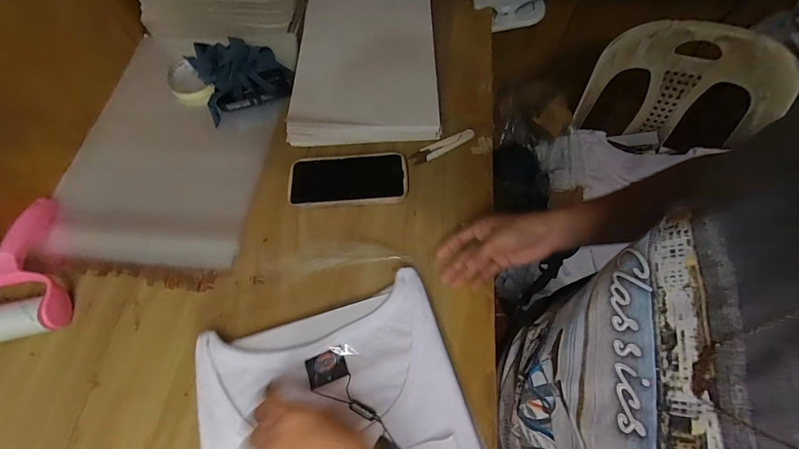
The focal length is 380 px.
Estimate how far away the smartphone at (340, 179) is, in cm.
51.5
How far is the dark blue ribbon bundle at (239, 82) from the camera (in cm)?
60.0
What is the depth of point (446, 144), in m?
0.535
